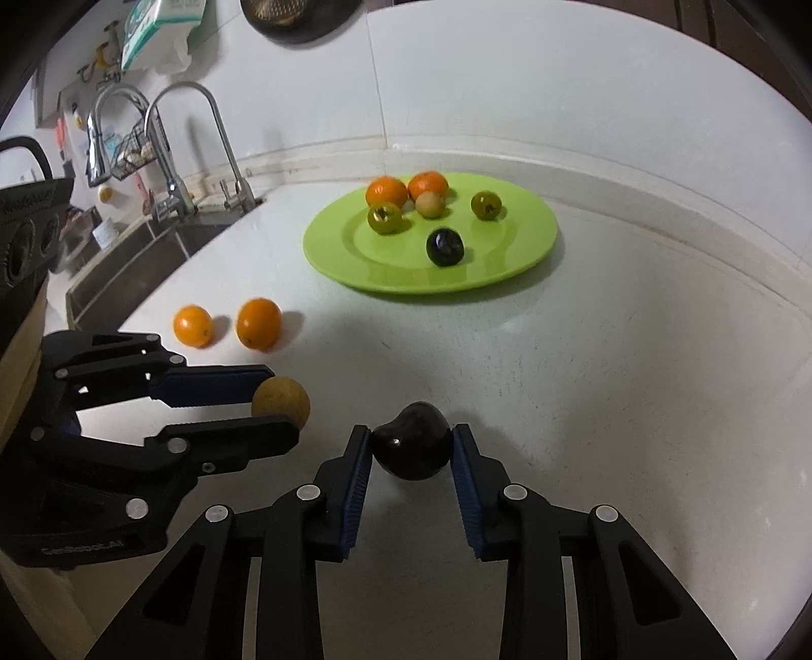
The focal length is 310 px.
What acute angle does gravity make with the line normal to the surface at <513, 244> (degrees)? 18 degrees.
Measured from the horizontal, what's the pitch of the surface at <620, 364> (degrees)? 0 degrees.
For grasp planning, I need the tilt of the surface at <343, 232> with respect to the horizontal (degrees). 23 degrees.
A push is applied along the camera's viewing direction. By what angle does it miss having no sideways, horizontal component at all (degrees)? 44 degrees.
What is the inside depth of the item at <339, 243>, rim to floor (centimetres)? 1.6cm.
